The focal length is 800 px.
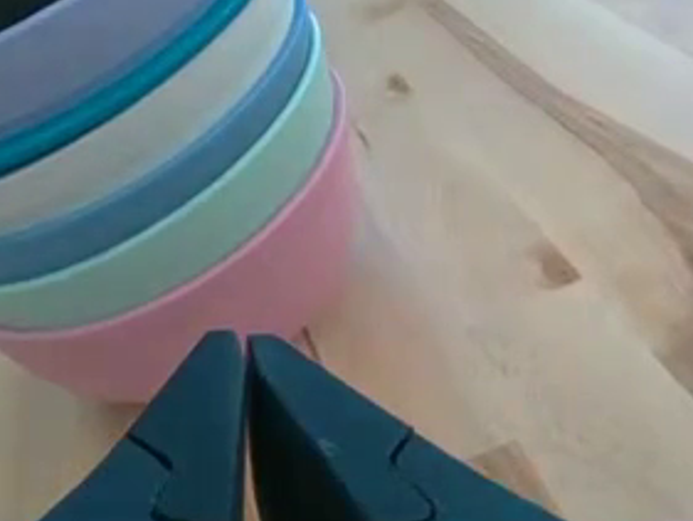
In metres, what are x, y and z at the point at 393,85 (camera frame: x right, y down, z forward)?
(0.020, -0.082, 0.386)

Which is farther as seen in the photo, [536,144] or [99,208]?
[536,144]

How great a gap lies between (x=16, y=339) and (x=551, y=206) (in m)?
0.18

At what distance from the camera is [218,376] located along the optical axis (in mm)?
90

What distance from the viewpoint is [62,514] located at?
0.190 feet

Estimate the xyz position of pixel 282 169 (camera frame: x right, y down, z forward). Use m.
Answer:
(-0.017, -0.024, 0.208)

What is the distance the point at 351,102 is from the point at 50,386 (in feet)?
0.62

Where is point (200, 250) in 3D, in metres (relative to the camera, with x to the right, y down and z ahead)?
(-0.036, -0.002, 0.198)

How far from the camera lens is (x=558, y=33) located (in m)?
0.37

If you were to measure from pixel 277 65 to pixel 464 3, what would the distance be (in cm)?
24.6

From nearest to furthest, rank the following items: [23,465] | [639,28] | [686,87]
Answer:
[23,465]
[686,87]
[639,28]

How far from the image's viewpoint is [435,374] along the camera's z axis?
0.843 ft

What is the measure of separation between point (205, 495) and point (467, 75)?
1.086 feet

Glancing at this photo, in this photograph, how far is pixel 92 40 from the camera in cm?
16.3

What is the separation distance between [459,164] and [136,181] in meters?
0.17

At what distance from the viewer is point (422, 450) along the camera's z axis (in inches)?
3.04

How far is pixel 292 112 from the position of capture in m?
0.21

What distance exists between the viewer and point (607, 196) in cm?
29.1

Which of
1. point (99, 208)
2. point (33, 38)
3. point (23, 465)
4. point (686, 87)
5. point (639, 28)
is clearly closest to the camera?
point (33, 38)

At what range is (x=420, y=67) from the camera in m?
0.39

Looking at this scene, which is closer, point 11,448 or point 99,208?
point 99,208

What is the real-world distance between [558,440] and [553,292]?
2.13 inches

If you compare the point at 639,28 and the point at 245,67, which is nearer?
the point at 245,67
